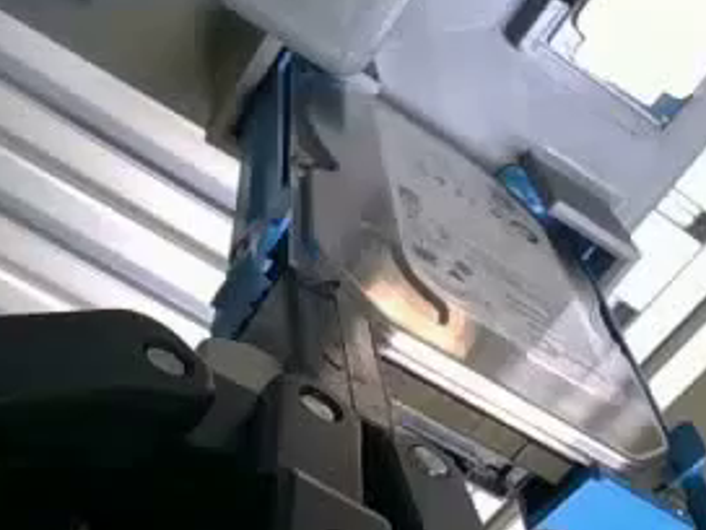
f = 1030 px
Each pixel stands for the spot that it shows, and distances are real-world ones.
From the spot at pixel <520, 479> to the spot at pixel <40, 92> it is 19.7 cm.
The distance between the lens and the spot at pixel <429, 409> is 18.8 cm.
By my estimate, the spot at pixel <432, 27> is 31.1 cm from the camera.
